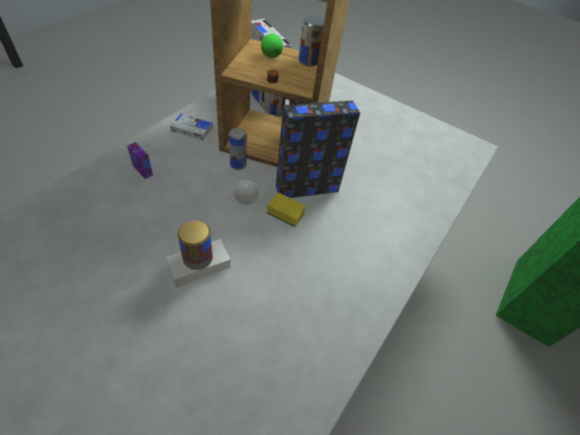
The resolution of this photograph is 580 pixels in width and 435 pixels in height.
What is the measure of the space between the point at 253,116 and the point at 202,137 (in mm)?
211

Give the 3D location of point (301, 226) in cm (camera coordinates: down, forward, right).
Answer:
(2.5, 112.1, 3.3)

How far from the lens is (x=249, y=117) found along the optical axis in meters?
1.399

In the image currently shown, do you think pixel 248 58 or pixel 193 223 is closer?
pixel 193 223

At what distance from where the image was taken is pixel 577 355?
1.653 m

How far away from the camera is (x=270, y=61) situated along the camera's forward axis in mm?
1153

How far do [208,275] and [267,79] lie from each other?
0.558 m

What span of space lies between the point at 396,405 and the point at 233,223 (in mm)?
957

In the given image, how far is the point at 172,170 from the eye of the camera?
121.5 cm

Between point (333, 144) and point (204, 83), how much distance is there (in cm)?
193.9

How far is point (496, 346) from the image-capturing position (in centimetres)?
164.5

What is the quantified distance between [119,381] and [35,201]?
59.7 centimetres

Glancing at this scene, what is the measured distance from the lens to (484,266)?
1.910m

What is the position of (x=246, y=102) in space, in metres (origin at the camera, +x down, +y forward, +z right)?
(-0.405, 1.365, -0.155)

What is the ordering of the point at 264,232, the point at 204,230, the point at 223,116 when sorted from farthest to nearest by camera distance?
the point at 223,116 > the point at 264,232 > the point at 204,230

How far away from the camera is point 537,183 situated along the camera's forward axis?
2.353 meters

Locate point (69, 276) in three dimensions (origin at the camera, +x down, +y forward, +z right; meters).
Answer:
(0.146, 0.950, -0.543)

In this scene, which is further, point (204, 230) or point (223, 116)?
point (223, 116)

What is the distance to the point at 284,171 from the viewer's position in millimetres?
1092

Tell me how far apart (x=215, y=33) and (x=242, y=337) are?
0.762 meters

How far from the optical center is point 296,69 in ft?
3.730

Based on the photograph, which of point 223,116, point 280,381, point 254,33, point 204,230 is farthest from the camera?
point 254,33
